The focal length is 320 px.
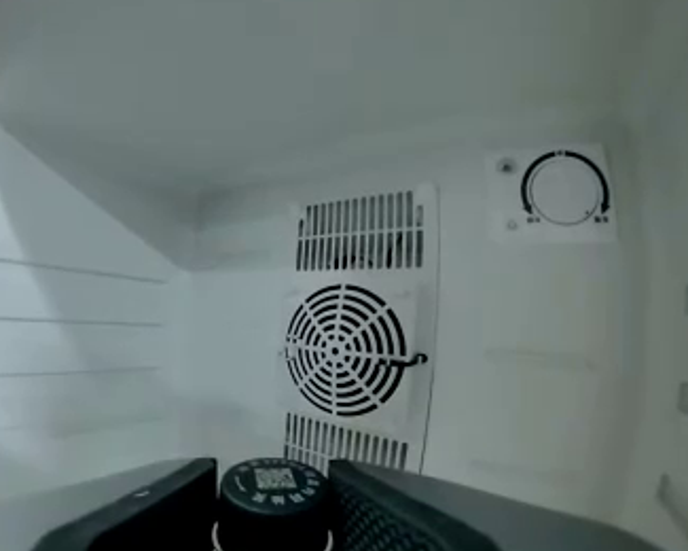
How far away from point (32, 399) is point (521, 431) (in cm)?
31.7

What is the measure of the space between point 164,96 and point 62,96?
68 mm

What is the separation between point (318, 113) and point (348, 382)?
0.160 m

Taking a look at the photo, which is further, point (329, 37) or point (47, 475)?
point (47, 475)

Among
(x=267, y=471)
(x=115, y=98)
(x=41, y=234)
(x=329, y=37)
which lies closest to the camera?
(x=267, y=471)

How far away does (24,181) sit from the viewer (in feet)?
0.500

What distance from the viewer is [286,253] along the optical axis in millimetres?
236

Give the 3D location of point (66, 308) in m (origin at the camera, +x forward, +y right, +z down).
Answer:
(0.182, -0.206, 0.022)

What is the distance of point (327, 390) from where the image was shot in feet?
0.653

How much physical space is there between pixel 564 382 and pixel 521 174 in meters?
0.111

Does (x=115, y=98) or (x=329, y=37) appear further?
(x=115, y=98)

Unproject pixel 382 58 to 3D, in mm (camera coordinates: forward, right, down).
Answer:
(130, 20, -96)

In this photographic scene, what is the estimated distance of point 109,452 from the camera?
0.201m

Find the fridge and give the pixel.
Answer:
(557, 378)

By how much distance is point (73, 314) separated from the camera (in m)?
0.186

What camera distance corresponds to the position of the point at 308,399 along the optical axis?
20.6 cm

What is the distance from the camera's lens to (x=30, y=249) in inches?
6.24

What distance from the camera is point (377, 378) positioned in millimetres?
186
